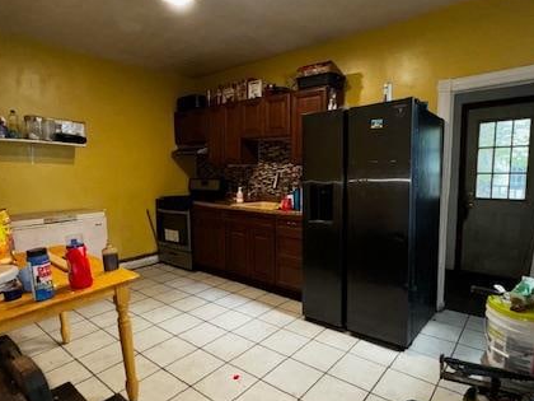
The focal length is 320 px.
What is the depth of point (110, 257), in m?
1.859
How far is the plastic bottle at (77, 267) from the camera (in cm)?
163.5
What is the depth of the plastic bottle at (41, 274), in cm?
152.1
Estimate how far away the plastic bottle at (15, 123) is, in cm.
330.1
